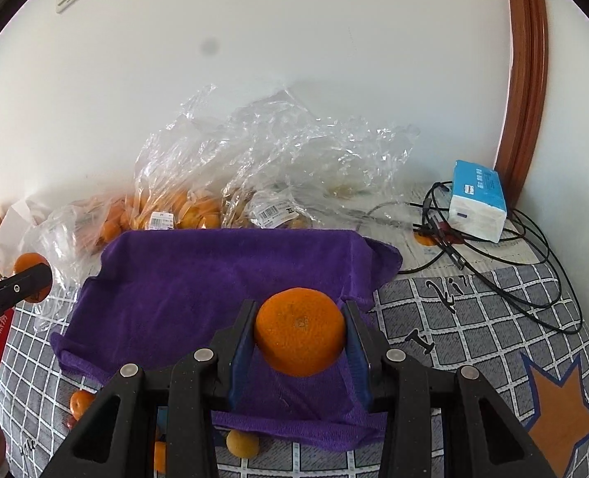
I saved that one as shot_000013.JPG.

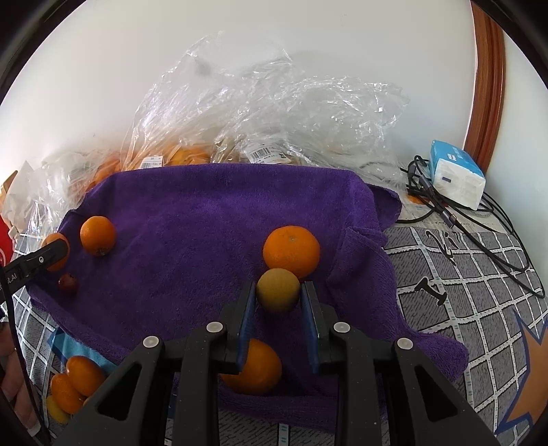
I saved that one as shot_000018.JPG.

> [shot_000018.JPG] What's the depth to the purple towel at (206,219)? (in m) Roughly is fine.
That's 0.20 metres.
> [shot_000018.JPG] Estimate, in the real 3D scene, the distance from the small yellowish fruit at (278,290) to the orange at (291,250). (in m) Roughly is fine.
Approximately 0.03 metres.
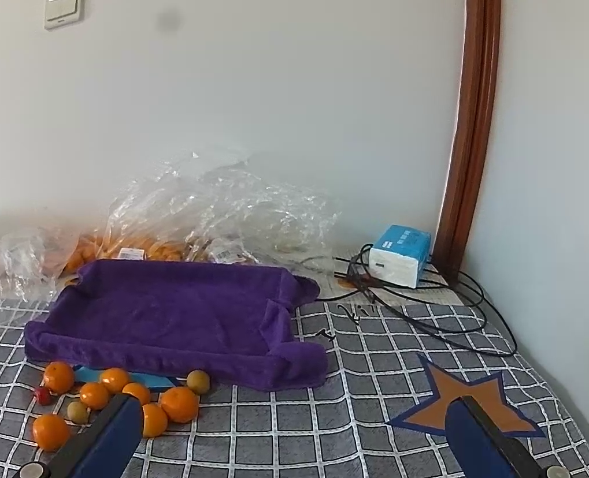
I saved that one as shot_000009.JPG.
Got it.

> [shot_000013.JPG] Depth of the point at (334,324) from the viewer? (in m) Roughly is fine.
I'd estimate 0.09 metres.
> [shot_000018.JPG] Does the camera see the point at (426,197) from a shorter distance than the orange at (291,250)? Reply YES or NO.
NO
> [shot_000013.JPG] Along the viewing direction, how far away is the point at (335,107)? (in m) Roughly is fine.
I'd estimate 0.34 metres.
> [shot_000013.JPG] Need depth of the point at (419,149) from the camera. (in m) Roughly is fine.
Depth: 0.39 metres.
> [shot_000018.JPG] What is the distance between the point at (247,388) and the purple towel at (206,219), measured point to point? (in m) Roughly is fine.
It's about 0.16 metres.
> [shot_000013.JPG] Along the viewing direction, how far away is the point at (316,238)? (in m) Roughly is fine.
It's roughly 0.28 metres from the lens.
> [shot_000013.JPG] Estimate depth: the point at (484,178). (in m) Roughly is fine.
The depth is 0.31 metres.
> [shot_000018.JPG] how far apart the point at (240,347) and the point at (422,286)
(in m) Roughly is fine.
My estimate is 0.15 metres.
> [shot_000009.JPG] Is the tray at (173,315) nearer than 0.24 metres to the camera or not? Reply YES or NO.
NO
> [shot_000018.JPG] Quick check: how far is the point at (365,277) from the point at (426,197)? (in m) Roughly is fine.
~0.20 metres
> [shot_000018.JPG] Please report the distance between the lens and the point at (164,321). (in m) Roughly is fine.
That's 0.12 metres.
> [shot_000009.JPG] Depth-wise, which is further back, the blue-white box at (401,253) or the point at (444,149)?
It would be the point at (444,149).
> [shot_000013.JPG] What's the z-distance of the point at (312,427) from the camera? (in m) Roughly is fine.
About 0.14 metres from the camera.
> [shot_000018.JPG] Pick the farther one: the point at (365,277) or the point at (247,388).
It's the point at (365,277).
